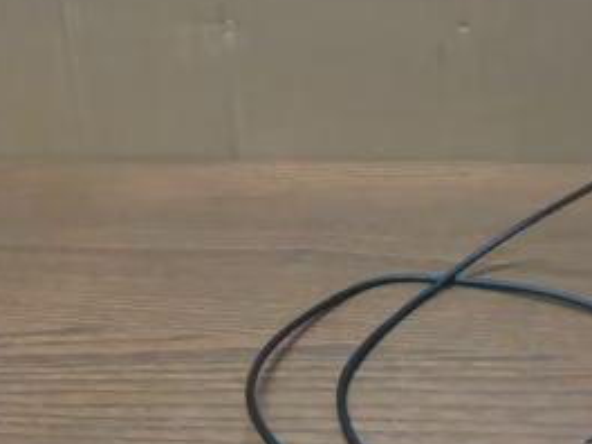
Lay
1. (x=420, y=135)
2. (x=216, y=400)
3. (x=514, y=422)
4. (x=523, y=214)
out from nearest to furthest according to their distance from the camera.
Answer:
(x=514, y=422)
(x=216, y=400)
(x=523, y=214)
(x=420, y=135)

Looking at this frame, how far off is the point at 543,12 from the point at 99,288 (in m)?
0.39

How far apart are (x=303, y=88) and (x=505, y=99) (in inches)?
6.60

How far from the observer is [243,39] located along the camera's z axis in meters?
0.61

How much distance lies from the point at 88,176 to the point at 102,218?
9.4 centimetres

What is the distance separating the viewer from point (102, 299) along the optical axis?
47.0cm

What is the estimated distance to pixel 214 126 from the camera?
0.65 m

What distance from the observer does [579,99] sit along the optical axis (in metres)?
0.59

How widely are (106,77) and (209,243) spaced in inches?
8.61

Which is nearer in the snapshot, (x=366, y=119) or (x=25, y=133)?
(x=366, y=119)

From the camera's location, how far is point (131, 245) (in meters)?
0.53

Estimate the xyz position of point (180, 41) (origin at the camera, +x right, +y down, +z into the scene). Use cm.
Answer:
(-10.1, -15.7, 62.3)

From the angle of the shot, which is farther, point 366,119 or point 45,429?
point 366,119

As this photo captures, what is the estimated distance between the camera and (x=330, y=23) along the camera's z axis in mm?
594

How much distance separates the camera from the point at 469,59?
58.9 cm

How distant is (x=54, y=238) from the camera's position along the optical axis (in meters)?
0.55

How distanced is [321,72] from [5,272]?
29.8 cm

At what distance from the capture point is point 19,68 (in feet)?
2.16

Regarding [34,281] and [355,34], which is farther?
[355,34]

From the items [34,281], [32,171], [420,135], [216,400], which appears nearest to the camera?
[216,400]

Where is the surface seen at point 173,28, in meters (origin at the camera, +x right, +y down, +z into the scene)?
(-0.106, -0.168, 0.617)

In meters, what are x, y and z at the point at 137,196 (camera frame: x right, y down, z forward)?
(-0.133, -0.022, 0.605)

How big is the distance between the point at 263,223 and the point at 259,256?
0.163 ft
